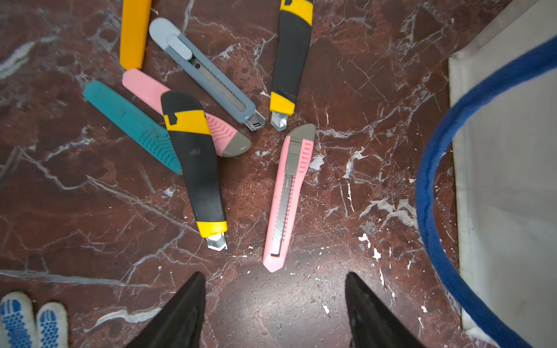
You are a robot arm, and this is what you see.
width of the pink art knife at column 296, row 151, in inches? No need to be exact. approximately 1 in
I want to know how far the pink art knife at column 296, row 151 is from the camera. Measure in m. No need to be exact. approximately 0.22 m
